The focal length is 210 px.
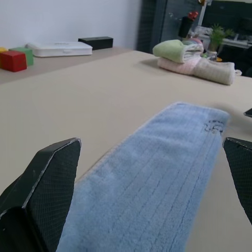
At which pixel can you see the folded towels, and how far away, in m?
(195, 53), 0.690 m

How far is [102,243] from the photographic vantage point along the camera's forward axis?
15.5 centimetres

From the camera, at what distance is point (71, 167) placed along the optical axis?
0.294 ft

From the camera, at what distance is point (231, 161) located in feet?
0.305

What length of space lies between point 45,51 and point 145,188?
0.572 meters

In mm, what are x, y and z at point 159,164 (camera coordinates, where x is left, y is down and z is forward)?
(-39, 45, 240)

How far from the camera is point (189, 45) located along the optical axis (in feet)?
2.157

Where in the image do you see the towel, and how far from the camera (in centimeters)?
(164, 173), 22.7 centimeters

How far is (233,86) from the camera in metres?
0.621

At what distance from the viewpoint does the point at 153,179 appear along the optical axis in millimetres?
218

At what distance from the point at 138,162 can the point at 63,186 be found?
0.168 metres

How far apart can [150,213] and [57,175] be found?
5.08 inches

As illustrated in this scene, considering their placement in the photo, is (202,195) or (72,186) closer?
(72,186)

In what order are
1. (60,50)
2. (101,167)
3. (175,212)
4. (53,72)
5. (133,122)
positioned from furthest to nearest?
(60,50) > (53,72) > (133,122) > (101,167) > (175,212)

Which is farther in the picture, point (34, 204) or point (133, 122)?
point (133, 122)

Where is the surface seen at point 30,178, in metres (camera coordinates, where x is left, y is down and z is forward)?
(0.030, 0.016, 0.064)

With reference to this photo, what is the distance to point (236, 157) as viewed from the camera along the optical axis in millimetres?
89

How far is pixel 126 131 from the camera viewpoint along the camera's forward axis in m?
0.311

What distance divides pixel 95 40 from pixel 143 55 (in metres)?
0.197
